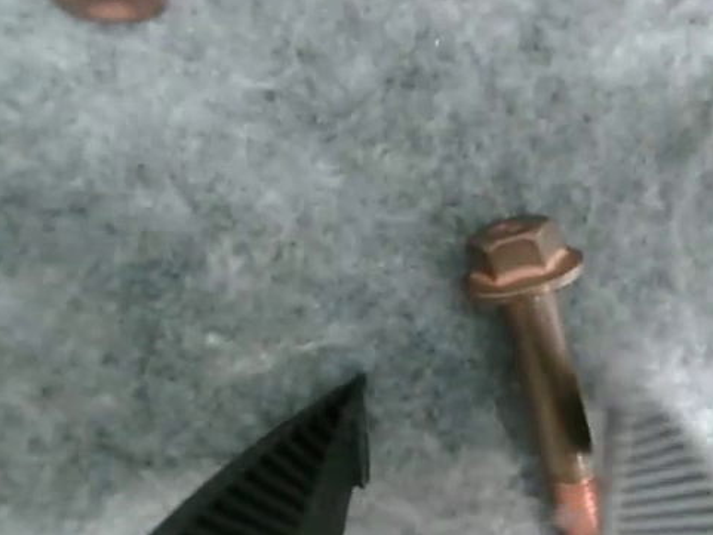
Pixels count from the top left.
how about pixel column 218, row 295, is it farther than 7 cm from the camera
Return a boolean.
True
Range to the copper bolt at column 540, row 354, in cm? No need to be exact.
Approximately 12 cm.
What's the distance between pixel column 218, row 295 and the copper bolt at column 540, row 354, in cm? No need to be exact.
roughly 6 cm
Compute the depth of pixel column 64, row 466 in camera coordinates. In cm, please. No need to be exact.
That's 11 cm.
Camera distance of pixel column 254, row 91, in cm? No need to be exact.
It's 11 cm away.
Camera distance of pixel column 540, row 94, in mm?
Estimated at 118 mm.
